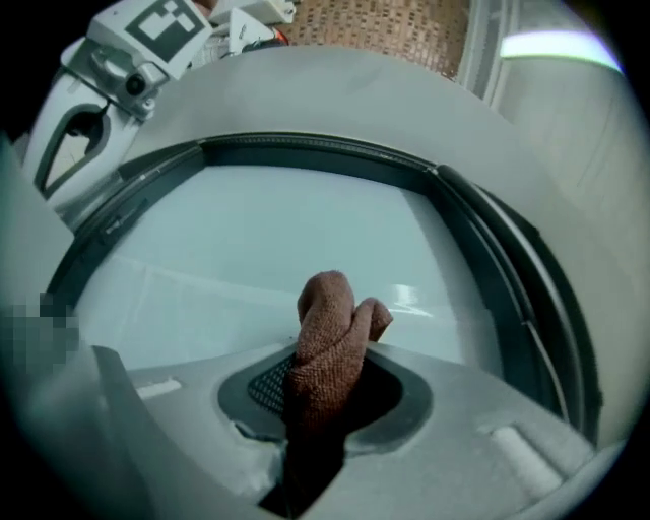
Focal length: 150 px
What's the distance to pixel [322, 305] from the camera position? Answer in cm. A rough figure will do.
8 cm

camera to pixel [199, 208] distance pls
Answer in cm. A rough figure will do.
25 cm

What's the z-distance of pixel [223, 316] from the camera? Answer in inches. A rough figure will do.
6 in

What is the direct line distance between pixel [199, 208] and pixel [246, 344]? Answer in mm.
285 mm

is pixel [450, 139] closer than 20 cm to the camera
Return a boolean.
false

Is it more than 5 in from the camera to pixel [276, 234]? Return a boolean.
true

